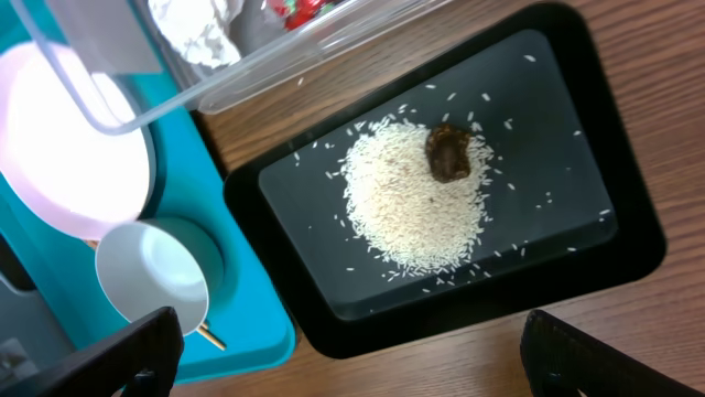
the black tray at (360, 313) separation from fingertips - 25.5 cm
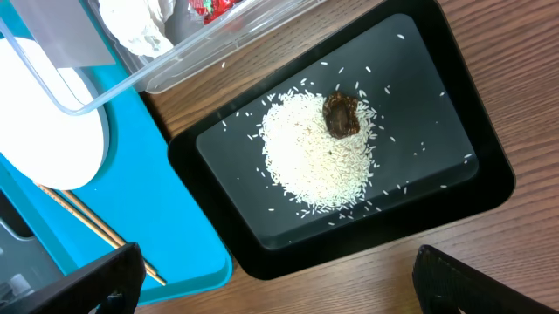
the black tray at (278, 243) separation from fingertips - 25.8 cm
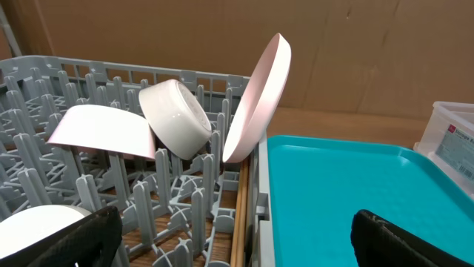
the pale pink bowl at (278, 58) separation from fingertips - 19.5 cm
